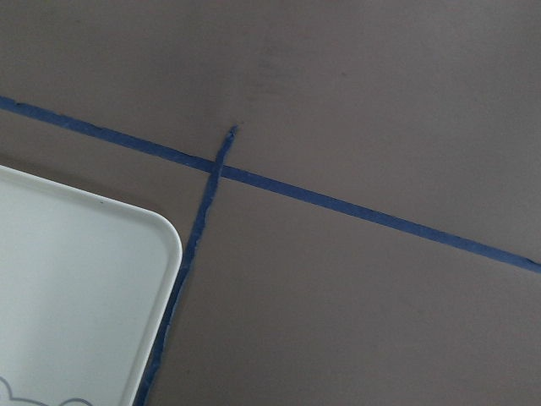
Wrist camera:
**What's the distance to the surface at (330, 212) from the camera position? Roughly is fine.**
about 33cm

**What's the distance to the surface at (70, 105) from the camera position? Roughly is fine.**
about 31cm

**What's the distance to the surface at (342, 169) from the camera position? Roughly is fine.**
about 34cm

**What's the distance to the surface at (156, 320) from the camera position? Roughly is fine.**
about 31cm

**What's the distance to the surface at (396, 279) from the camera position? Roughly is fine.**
about 34cm

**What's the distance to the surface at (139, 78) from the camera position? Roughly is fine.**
about 32cm

